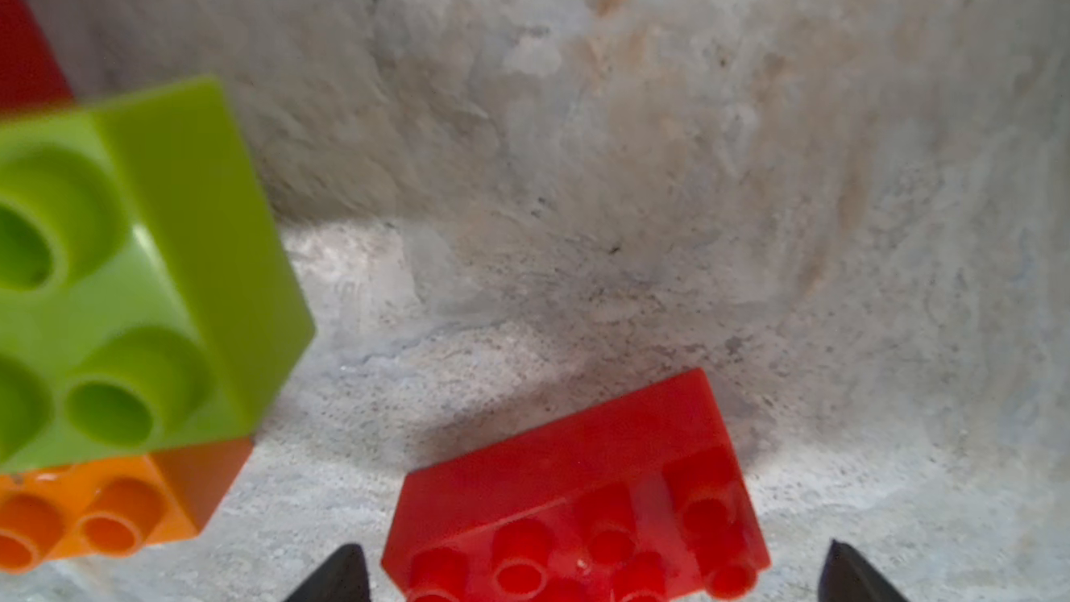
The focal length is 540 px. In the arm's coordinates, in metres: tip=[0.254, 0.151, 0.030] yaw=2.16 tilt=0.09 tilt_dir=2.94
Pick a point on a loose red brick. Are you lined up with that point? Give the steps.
Loose red brick: at (572, 525)
Spot straight below the gripper: (589, 567)
Error right in the image ≈ -0.003 m
Error up in the image ≈ 0.009 m
Image right, in the arm's axes = (cos(yaw), sin(yaw)) = (cos(2.16), sin(2.16)) = (-0.556, 0.831)
Image up, in the arm's axes = (-sin(yaw), cos(yaw)) = (-0.831, -0.556)
Move = error right · image right + error up · image up = -0.003 · (-0.556, 0.831) + 0.009 · (-0.831, -0.556) = (-0.006, -0.007) m
Target = tip + move = (0.254, 0.151) + (-0.006, -0.007) = (0.248, 0.144) m
Length of the move = √((-0.006)² + (-0.007)²) = 0.009 m
Lined up (within 0.02 m)? 0.009 < 0.02, so yes
